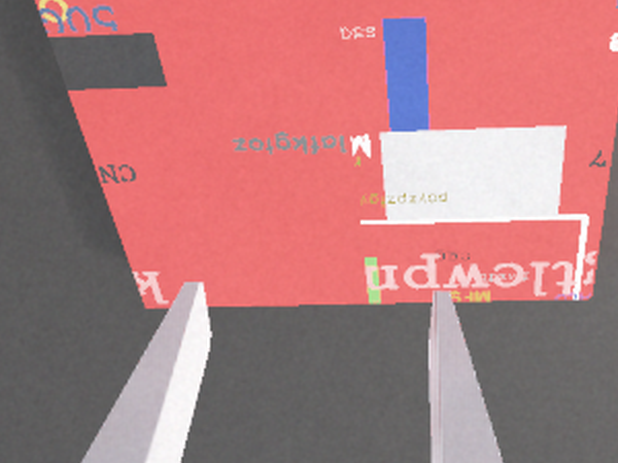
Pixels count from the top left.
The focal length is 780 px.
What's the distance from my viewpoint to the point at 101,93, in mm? Approx. 228 millimeters
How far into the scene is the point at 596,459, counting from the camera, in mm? Approx. 353 millimeters
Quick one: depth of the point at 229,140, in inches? Approx. 9.2 inches
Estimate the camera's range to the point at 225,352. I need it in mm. Approx. 326 millimeters
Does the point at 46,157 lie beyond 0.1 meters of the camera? Yep
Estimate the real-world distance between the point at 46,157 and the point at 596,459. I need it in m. Approx. 0.266 meters
